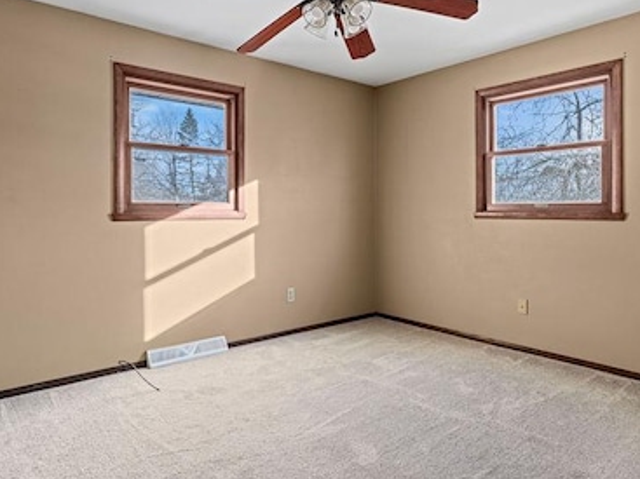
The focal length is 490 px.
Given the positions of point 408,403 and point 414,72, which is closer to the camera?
point 408,403

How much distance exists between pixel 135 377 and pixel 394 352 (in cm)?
197

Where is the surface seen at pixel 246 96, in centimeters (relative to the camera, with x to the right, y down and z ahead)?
(-63, -122, 410)

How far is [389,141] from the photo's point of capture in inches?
198

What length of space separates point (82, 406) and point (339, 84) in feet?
11.7

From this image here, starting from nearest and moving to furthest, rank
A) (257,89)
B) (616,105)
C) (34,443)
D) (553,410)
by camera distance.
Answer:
(34,443)
(553,410)
(616,105)
(257,89)

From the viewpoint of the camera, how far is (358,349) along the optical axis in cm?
409

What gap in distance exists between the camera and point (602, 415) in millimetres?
2876

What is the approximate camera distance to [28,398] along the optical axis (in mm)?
2980

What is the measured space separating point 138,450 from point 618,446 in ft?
7.60

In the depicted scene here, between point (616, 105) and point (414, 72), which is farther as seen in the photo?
point (414, 72)

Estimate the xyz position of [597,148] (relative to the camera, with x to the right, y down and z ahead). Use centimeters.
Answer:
(202, -67, 366)

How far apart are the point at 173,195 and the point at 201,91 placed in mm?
867

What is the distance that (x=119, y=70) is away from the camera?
3352mm

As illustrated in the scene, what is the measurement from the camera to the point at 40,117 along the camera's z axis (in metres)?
3.03

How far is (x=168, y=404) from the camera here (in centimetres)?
293

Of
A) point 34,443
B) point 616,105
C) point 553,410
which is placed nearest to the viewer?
point 34,443

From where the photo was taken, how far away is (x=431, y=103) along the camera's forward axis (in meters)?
4.61

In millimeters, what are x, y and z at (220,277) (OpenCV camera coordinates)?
(-825, 307, 4024)

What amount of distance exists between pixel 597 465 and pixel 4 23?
398cm

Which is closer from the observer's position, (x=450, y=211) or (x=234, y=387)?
(x=234, y=387)

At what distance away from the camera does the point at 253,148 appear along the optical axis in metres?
4.18

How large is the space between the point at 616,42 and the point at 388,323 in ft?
9.87
